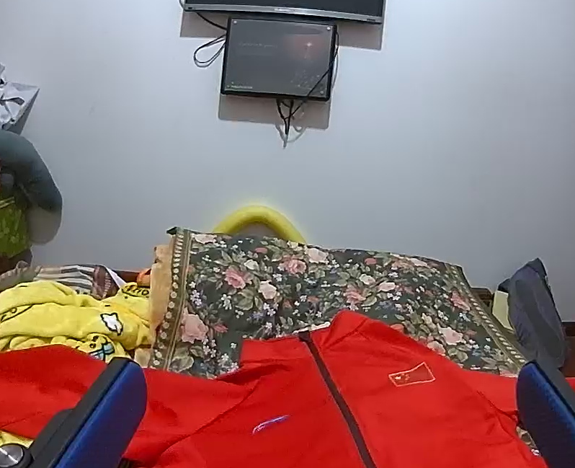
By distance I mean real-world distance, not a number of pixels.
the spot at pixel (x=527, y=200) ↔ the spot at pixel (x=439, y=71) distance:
0.66 metres
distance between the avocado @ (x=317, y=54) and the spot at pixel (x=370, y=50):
Not in the image
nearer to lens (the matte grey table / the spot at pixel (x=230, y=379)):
Not in the image
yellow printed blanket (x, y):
(x=63, y=324)
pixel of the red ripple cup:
No red ripple cup in view
